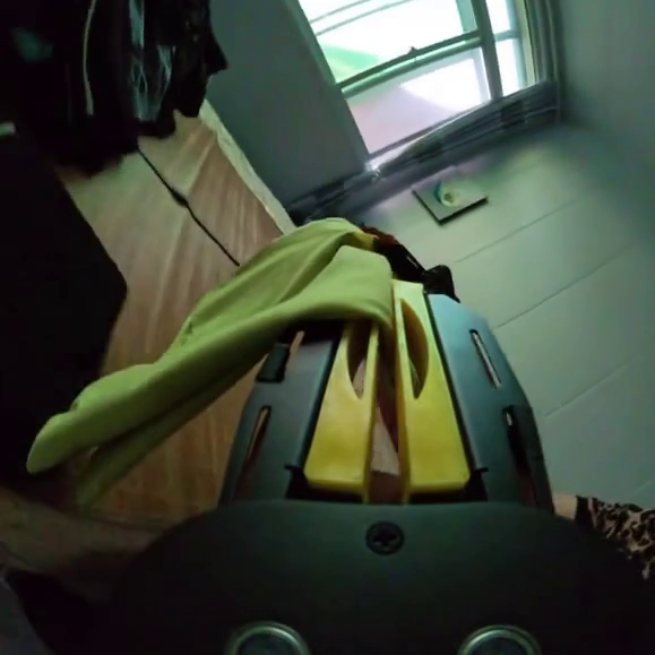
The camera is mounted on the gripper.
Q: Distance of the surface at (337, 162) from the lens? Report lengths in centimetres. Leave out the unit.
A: 274.5
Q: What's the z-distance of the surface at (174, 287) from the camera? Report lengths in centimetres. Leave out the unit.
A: 74.5
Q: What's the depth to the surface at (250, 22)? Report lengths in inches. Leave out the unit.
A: 67.4
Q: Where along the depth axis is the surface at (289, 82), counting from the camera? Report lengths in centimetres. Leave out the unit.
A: 213.0
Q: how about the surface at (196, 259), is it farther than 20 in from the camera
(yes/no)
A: yes
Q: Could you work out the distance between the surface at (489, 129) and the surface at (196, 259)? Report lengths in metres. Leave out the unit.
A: 3.222
